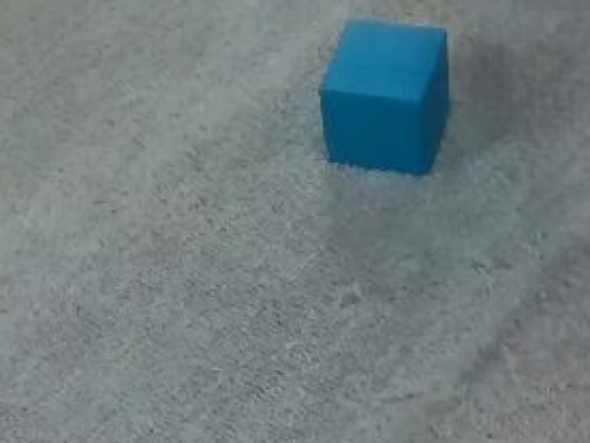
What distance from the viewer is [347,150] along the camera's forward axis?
0.500 meters

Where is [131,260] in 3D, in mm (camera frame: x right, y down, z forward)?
(-62, 14, 489)

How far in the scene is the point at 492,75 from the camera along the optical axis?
526mm

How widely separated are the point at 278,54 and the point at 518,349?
180mm

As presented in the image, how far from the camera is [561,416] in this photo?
0.421 m

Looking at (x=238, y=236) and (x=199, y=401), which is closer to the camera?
(x=199, y=401)

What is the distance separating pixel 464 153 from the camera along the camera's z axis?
1.643 feet

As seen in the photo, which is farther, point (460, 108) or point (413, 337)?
point (460, 108)

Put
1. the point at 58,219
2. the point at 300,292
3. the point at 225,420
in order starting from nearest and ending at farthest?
1. the point at 225,420
2. the point at 300,292
3. the point at 58,219

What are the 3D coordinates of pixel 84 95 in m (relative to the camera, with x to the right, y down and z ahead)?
(-0.089, -0.053, 0.552)

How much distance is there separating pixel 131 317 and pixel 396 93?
125 mm

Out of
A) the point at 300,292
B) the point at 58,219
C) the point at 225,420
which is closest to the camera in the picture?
the point at 225,420

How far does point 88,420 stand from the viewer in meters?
0.444

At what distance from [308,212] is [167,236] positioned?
5.4 centimetres

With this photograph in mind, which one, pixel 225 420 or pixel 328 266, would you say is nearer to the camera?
pixel 225 420

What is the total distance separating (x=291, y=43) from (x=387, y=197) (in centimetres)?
9.9

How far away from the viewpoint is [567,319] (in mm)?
444

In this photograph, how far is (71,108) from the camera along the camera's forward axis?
21.58 inches

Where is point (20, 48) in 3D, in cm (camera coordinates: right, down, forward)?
(-12.1, -7.6, 57.8)

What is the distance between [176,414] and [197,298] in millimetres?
49

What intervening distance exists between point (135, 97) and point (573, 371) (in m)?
0.222

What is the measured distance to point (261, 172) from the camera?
1.672 ft

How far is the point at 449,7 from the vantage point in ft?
1.825
